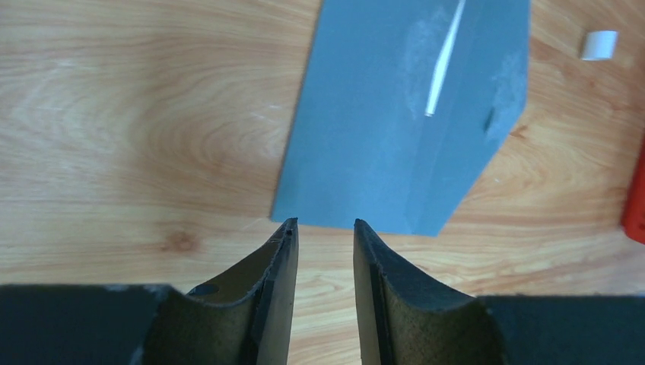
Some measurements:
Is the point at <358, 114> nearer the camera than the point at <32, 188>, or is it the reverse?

the point at <32, 188>

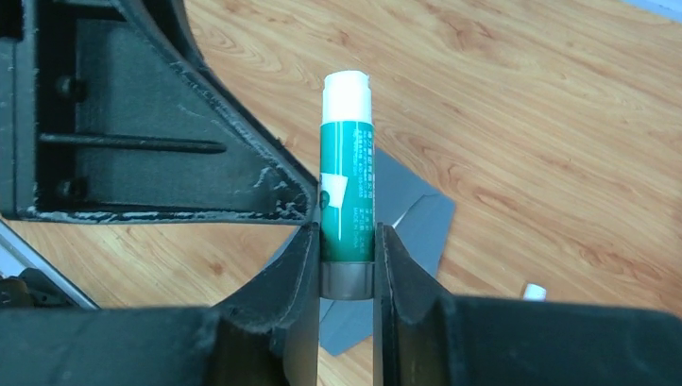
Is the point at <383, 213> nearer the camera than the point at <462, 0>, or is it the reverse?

the point at <383, 213>

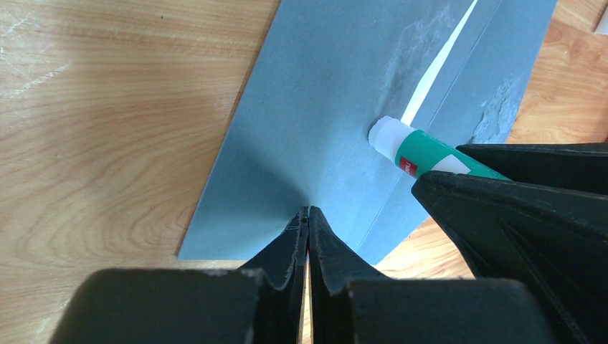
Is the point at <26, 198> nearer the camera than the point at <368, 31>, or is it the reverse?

the point at <26, 198>

